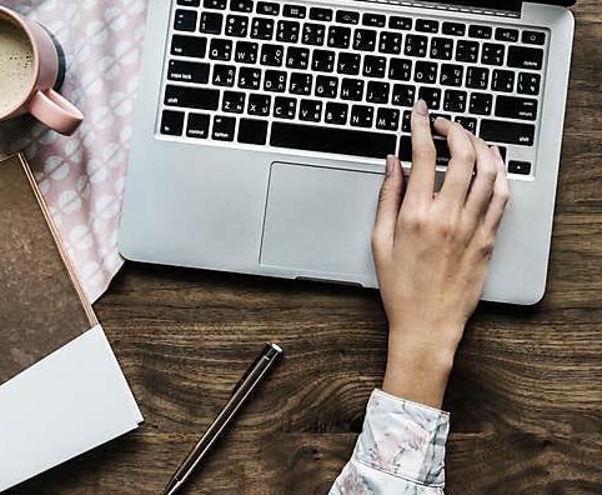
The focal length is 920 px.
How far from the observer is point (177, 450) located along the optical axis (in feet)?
2.61

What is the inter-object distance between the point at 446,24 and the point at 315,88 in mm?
119

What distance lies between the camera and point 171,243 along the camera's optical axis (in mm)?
766

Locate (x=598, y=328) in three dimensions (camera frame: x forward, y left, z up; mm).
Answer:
(796, -251, -67)

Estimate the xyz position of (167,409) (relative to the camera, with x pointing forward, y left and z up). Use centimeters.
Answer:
(79, 11, -14)

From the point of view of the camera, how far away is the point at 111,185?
78 centimetres

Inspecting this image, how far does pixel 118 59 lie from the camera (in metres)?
0.78

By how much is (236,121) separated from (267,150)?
35 millimetres

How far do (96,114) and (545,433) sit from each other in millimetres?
468

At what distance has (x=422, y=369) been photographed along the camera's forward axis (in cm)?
77

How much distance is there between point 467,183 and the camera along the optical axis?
2.40 ft

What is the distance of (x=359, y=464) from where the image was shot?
2.53 feet

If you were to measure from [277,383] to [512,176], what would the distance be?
0.86ft

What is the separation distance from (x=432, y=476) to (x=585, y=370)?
6.2 inches

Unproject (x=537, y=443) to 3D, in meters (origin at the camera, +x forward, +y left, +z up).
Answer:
(0.80, -0.20, -0.16)

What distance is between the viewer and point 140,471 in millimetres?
796

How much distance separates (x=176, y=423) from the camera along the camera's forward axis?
0.79 meters

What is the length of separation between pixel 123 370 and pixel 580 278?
0.40m
